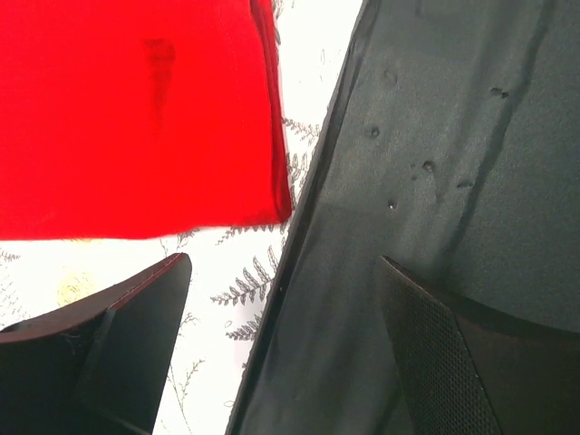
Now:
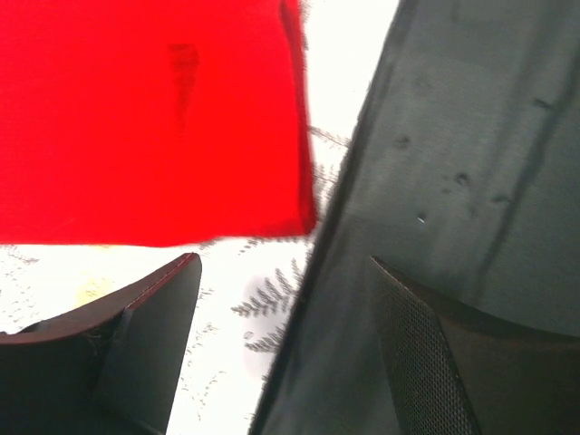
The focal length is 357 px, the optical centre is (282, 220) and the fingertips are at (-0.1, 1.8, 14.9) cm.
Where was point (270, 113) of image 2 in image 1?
[244, 106]
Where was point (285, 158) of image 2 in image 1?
[258, 149]
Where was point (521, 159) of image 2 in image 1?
[482, 145]
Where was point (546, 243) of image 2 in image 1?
[507, 225]
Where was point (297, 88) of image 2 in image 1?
[270, 81]
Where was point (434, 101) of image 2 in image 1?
[401, 91]
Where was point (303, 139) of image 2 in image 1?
[276, 131]
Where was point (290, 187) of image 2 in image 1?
[264, 177]
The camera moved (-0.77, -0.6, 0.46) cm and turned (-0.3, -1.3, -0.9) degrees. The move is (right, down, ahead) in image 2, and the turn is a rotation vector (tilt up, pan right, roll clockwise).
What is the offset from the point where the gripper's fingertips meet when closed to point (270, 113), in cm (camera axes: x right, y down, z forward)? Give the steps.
In image 1: (244, 106)
Lens distortion: small
With the camera's turn undone = (244, 106) rotated by (0.3, 1.3, 0.9) degrees = (254, 104)
Parallax in x = 254 - 270 = -16 px
Pixels from centre = 254 - 282 = -28 px
Depth = (focal length · move right - pixels from centre · move ahead) / parallax = (357 · (-0.77) - (-28) · 0.46) / (-16) = (-274.89 - (-12.88)) / (-16) = -262.01 / (-16) = 16.4 cm
Right of the camera = (x - centre x) · depth / focal length = (270 - 282) · 16.4 / 357 = -0.6 cm
Down from the camera = (y - centre y) · depth / focal length = (113 - 220) · 16.4 / 357 = -4.9 cm
From the fingertips = (right, down, depth) - fingertips = (-0.6, -4.9, 16.4) - (-0.1, 1.8, 14.9) = (-0.5, -6.7, 1.5) cm
Would the fingertips close on that exact spot? no
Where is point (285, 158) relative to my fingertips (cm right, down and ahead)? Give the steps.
In image 1: (258, 149)
Lens distortion: small
With the camera's turn undone = (258, 149) rotated by (0.3, 1.3, 0.9) degrees = (267, 147)
Parallax in x = 267 - 285 = -18 px
Pixels from centre = 267 - 282 = -15 px
Depth = (focal length · move right - pixels from centre · move ahead) / parallax = (357 · (-0.77) - (-15) · 0.46) / (-18) = (-274.89 - (-6.9)) / (-18) = -267.99 / (-18) = 14.9 cm
Right of the camera = (x - centre x) · depth / focal length = (285 - 282) · 14.9 / 357 = 0.1 cm
Down from the camera = (y - centre y) · depth / focal length = (158 - 220) · 14.9 / 357 = -2.6 cm
From the fingertips = (right, down, depth) - fingertips = (0.1, -2.6, 14.9) - (-0.1, 1.8, 14.9) = (0.2, -4.4, 0.0) cm
Would the fingertips close on that exact spot? no
